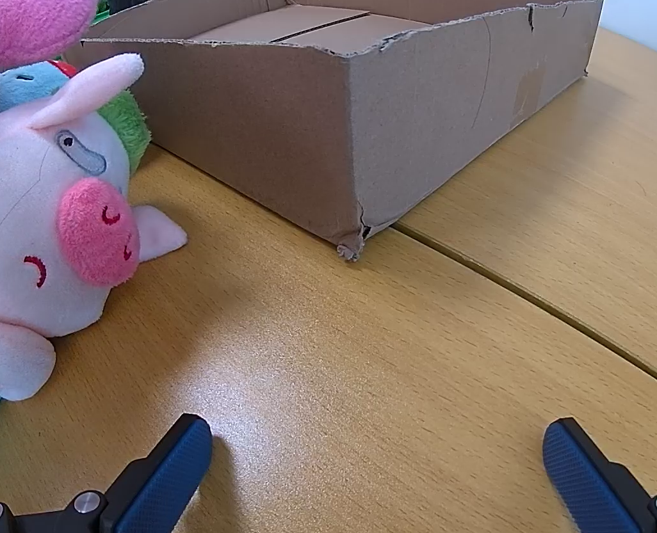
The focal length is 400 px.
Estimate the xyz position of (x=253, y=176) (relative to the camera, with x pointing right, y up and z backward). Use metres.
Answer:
(-0.035, 0.042, -0.176)

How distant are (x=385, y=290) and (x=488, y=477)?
78 millimetres

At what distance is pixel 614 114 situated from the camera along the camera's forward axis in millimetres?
249

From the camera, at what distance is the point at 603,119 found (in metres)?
0.24

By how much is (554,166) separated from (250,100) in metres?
0.17

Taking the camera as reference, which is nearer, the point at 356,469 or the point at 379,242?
the point at 356,469

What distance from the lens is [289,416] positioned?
12.0cm

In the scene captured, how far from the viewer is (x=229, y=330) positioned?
5.70 inches

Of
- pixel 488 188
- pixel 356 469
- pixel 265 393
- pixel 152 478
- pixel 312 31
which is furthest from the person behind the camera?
pixel 312 31

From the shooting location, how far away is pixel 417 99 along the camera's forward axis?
130 mm

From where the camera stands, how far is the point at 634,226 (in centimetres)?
16.1

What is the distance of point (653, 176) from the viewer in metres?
0.19

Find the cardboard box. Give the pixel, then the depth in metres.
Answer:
(373, 116), 0.119 metres

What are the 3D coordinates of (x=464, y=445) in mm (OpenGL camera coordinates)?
(41, -55, -106)

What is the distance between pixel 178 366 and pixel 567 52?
316 millimetres

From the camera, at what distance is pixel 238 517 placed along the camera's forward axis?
0.324ft

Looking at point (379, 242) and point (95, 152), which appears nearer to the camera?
point (95, 152)

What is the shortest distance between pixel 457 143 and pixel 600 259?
0.283 ft
